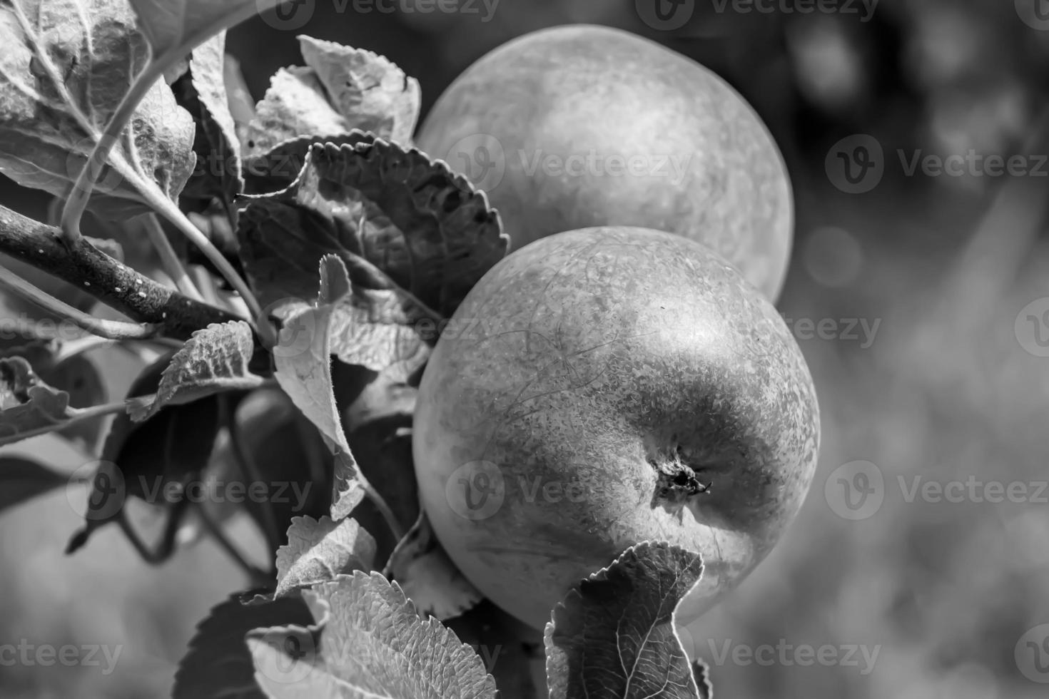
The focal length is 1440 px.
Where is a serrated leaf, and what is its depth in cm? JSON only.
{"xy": [317, 381], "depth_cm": 26.3}
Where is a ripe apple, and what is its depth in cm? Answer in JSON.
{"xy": [611, 416], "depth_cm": 26.2}
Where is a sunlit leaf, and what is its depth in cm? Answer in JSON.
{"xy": [205, 368], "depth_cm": 26.3}
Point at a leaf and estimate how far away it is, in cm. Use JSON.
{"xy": [374, 227], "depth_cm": 29.2}
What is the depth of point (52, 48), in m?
0.256
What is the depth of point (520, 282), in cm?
27.6
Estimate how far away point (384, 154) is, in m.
0.284
